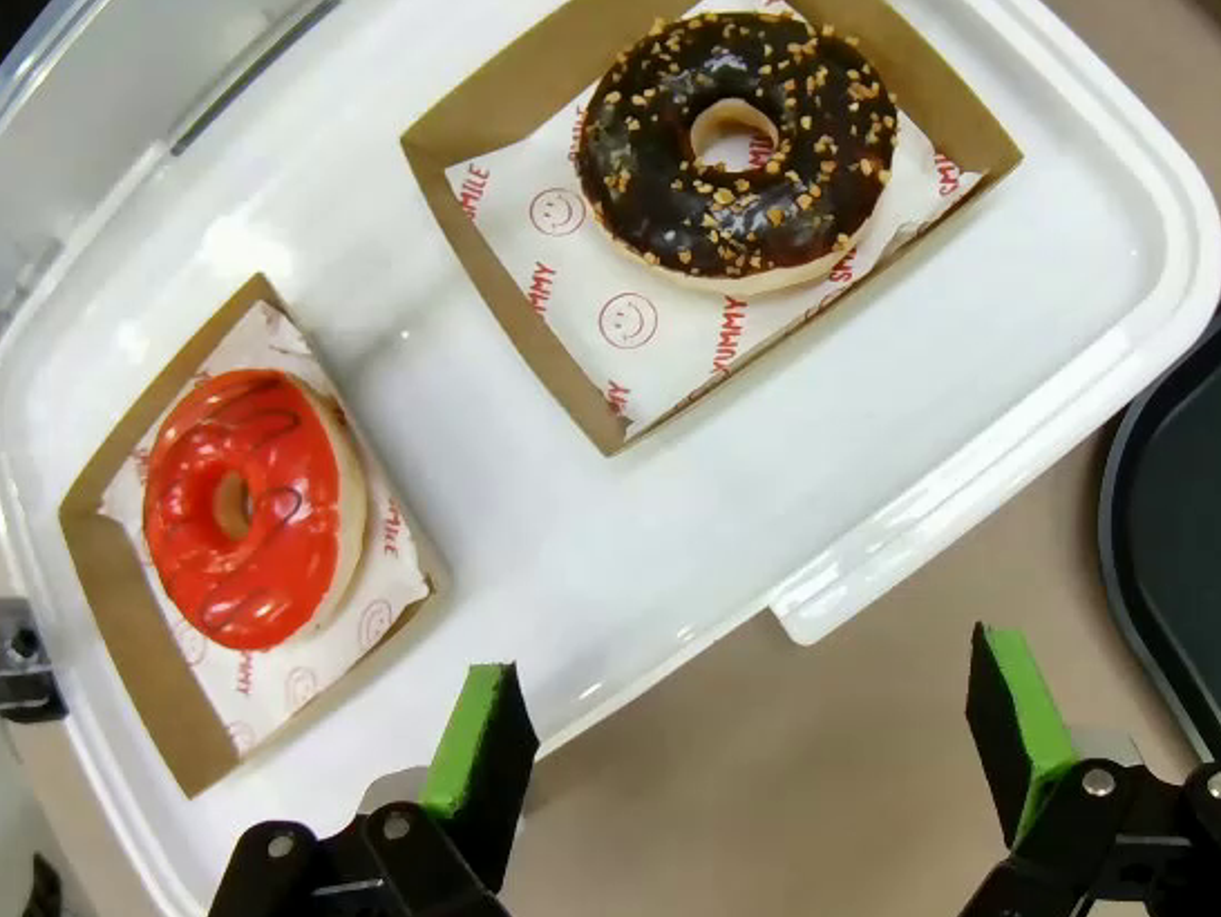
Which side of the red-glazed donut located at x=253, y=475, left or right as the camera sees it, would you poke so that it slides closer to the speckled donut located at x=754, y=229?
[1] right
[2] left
[2]
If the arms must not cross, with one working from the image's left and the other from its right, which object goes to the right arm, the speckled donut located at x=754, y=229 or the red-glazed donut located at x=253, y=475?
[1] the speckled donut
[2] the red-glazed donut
[1]
